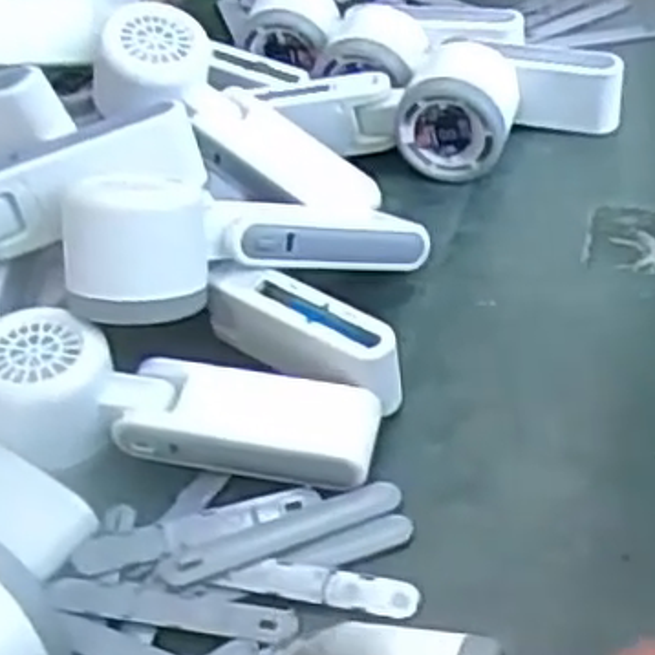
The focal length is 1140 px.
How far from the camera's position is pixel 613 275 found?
1.730 ft

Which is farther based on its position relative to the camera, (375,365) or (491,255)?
(491,255)

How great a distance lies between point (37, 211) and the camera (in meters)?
0.50

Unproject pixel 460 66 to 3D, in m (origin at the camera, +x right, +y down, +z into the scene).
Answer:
(0.072, -0.140, 0.612)

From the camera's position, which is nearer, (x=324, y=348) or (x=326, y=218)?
(x=324, y=348)

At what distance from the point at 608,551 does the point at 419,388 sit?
0.368 ft

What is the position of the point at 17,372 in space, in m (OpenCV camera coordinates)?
(-0.123, 0.018, 0.456)

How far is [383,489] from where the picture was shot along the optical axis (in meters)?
0.45

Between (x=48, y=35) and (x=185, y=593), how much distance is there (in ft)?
1.16

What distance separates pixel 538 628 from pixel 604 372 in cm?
12.8

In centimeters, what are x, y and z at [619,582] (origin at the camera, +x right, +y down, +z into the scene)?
(10.6, 9.2, 40.6)

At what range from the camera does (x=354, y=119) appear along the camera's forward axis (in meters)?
0.61

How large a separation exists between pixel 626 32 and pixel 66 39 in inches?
12.98

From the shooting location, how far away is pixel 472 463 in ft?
1.51

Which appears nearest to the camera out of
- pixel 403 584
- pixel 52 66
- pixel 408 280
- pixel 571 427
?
pixel 403 584

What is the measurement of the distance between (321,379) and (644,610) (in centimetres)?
15.9

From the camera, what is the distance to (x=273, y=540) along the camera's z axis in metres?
0.43

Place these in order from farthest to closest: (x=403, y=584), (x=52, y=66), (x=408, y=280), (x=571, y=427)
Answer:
1. (x=52, y=66)
2. (x=408, y=280)
3. (x=571, y=427)
4. (x=403, y=584)

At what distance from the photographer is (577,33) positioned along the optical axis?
706 millimetres

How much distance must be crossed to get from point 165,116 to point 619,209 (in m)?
0.23

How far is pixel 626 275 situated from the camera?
20.72 inches

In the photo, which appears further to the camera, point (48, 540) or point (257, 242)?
point (257, 242)

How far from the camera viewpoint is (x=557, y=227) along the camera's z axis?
556mm
